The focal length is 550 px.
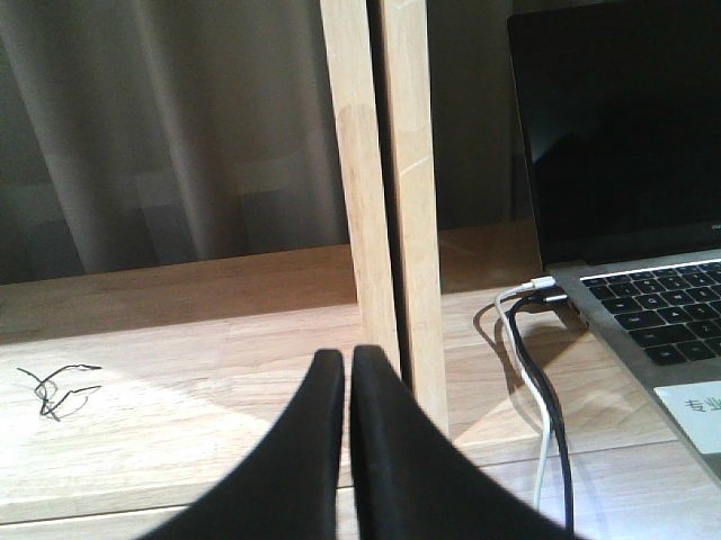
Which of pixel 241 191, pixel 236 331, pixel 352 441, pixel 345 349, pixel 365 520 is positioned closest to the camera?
pixel 365 520

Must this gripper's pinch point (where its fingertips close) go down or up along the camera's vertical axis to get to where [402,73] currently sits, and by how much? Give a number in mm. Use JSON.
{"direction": "up", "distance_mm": 103}

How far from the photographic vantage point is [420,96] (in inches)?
9.37

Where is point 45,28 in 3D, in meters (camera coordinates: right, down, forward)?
(-0.295, -0.214, 0.548)

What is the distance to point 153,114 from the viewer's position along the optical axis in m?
0.604

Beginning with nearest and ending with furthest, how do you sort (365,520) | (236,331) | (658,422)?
(365,520) < (658,422) < (236,331)

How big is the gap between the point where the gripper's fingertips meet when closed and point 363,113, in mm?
144

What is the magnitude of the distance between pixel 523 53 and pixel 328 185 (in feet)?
0.857

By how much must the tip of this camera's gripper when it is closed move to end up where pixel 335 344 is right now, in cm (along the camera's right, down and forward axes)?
(-1.0, 4.3, 29.6)

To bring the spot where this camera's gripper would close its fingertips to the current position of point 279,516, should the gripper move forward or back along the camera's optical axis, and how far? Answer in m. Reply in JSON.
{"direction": "back", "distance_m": 0.058}

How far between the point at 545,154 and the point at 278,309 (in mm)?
259

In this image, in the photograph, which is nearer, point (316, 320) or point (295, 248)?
point (316, 320)

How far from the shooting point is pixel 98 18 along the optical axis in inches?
21.93

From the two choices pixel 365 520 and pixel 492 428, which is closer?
pixel 365 520

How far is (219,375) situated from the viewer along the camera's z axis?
0.399 metres

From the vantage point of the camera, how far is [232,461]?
32.4cm

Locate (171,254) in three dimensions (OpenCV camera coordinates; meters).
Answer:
(-0.210, 0.009, 0.667)

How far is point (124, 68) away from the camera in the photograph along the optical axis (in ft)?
1.902

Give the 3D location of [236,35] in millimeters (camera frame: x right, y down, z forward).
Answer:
(-115, -219, 577)

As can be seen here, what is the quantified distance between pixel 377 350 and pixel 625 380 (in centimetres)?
29.4

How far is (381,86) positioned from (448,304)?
0.826 feet

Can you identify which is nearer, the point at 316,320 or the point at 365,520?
the point at 365,520

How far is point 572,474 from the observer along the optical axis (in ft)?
1.086

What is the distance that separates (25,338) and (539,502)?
42.2 centimetres

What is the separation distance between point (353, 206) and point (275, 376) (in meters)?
0.182

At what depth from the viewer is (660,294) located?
0.409 meters

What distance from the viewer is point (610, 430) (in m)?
0.321
